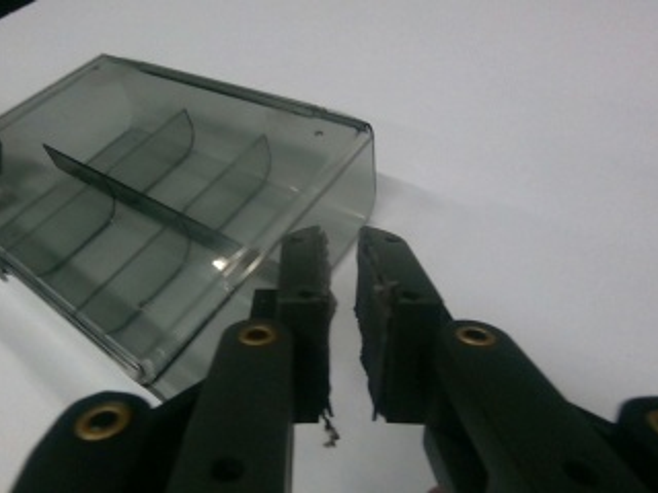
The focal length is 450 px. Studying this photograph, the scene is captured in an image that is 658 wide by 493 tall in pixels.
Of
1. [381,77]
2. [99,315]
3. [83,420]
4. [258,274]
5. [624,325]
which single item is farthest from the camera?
[381,77]

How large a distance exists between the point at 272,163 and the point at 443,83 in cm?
12.0

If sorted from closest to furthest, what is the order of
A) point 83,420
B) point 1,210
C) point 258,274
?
point 83,420 < point 258,274 < point 1,210

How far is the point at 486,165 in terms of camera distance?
22.2 centimetres

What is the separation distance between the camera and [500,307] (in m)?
0.172

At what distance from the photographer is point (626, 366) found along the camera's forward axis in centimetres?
15.4

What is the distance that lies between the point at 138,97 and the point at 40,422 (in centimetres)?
18.6

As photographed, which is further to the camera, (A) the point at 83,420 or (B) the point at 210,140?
(B) the point at 210,140

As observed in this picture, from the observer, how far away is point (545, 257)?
0.184 metres

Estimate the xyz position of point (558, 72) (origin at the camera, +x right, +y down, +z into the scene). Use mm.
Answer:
(130, -99, 263)

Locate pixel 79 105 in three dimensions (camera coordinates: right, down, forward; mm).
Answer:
(-144, -81, 246)

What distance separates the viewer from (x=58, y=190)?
0.247 m

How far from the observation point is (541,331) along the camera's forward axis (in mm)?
165

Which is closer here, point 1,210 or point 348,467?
point 348,467

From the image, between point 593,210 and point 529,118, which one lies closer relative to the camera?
point 593,210

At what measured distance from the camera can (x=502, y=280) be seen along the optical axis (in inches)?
7.07

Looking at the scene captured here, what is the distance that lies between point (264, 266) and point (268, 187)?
3.90 inches

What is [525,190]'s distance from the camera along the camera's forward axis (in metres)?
0.209

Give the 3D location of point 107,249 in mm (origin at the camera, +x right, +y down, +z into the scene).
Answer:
(-109, 2, 212)

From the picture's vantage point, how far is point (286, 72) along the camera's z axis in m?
0.302

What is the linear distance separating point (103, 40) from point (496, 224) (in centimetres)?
37.8

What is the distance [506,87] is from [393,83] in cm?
6.4

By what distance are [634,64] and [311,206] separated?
0.724 ft
